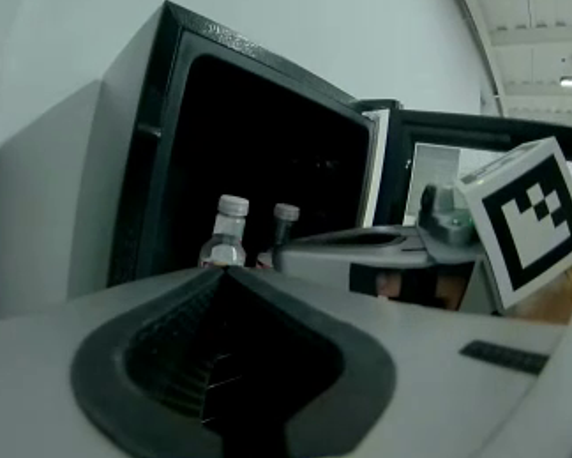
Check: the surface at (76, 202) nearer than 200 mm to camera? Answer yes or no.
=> no
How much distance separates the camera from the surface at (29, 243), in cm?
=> 38.1
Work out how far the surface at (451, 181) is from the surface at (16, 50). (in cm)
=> 74.7
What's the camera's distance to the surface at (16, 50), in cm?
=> 23.2
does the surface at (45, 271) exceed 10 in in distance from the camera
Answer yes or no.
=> yes
